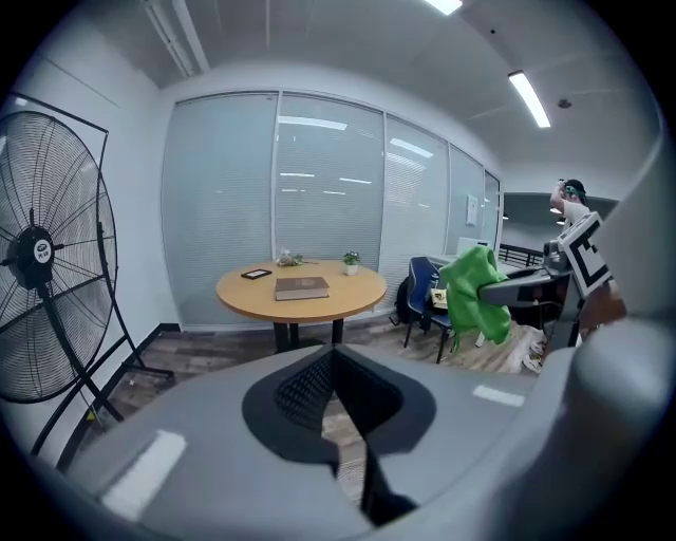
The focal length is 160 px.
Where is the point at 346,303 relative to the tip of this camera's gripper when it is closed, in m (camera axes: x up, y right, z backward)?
(-0.086, 0.039, -0.503)

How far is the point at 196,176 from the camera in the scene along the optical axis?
1.01m

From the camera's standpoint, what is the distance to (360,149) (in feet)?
4.49

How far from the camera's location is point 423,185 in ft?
5.48

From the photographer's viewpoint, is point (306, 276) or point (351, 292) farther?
point (306, 276)

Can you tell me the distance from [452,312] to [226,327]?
5.987 feet

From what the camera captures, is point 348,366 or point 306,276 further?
point 306,276

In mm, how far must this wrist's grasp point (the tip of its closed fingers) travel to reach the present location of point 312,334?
1469

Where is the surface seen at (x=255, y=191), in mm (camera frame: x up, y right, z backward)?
(658, -685, -1208)

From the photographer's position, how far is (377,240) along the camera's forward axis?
5.438 ft

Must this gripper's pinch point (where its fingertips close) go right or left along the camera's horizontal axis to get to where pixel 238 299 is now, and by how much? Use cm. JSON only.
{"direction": "left", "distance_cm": 40.0}

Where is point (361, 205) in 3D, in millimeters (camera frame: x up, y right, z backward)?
(628, 266, -1515)

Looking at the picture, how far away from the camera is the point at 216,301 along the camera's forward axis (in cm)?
130.9

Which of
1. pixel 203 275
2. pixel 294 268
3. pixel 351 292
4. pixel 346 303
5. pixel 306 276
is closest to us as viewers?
pixel 346 303

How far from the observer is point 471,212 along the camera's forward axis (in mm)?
2054

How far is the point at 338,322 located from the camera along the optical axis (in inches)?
41.55

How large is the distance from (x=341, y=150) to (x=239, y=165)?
94.4 cm

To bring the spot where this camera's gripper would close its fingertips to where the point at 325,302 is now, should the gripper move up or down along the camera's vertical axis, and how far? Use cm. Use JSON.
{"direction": "down", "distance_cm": 8.2}

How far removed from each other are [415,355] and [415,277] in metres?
0.73

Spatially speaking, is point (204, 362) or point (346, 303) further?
point (204, 362)

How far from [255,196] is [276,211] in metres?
0.23

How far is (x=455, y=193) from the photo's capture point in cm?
186.9

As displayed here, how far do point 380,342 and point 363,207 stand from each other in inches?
53.11

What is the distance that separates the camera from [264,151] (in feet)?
3.75

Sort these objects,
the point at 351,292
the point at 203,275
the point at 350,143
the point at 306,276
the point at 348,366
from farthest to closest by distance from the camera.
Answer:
the point at 350,143
the point at 203,275
the point at 306,276
the point at 351,292
the point at 348,366

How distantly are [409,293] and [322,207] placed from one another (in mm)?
1073

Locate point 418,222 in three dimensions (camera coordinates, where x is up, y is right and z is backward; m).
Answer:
(0.560, 1.018, -1.769)
